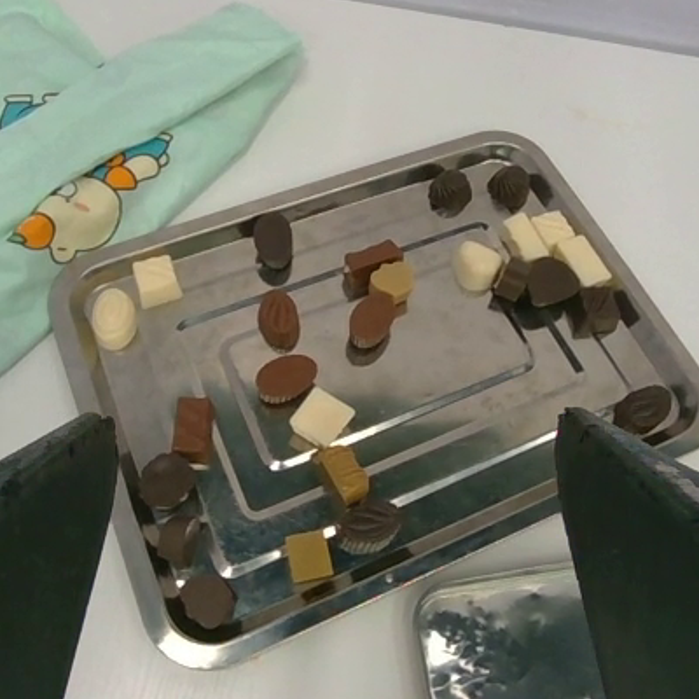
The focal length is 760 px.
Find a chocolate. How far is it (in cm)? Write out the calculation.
Location: (278, 318)
Edge pixels: (278, 290), (278, 350)
Apparent size = 350 − 290 = 60 px
Physical size ≈ 3.7 cm
Depth = focal length × physical size ÷ apparent size = 760 × 3.7 ÷ 60 = 46.9 cm
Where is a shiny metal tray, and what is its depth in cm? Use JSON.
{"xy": [472, 380], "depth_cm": 45.3}
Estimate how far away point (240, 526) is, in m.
0.402
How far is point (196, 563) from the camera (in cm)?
39.2
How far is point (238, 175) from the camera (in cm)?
51.9
